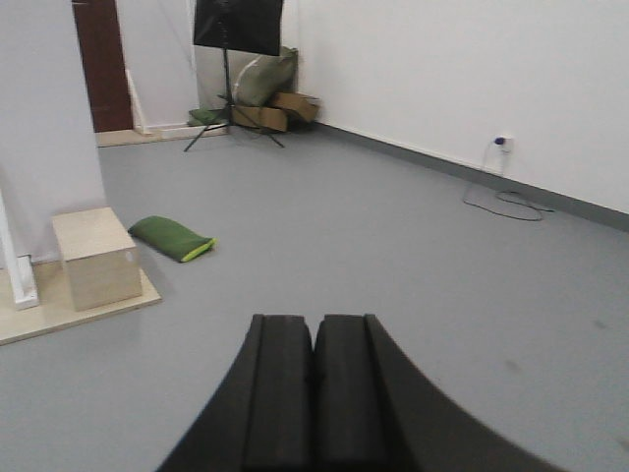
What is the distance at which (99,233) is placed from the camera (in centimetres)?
191.4

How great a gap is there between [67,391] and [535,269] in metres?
1.83

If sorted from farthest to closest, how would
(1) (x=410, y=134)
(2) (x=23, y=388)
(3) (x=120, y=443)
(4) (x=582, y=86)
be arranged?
(1) (x=410, y=134) > (4) (x=582, y=86) > (2) (x=23, y=388) > (3) (x=120, y=443)

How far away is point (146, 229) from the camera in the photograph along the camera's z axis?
238.1 centimetres

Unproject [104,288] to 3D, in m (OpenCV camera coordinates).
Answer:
(-0.757, 0.249, 1.787)

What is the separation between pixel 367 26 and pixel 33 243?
2.94 m

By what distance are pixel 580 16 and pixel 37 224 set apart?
9.110 feet

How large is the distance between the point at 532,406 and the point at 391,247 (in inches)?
42.12

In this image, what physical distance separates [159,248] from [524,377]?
1.59 m

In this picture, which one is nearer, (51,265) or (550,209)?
(51,265)

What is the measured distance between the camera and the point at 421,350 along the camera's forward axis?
1.59m

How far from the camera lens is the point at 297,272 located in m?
2.08

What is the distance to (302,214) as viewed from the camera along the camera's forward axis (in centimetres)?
273.1

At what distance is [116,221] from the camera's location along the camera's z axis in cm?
201.8

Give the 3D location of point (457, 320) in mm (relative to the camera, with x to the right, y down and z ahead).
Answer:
(518, 359, 1764)

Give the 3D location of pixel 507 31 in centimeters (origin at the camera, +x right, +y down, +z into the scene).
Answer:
(113.7, -110.3, 288.6)

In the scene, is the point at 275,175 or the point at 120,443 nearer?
the point at 120,443

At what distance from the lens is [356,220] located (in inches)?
104.51

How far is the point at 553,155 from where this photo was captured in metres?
2.80

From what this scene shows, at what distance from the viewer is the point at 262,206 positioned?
9.406 ft

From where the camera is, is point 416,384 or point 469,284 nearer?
point 416,384

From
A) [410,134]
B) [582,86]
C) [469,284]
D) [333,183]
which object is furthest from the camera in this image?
[410,134]

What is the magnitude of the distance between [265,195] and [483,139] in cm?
145.5
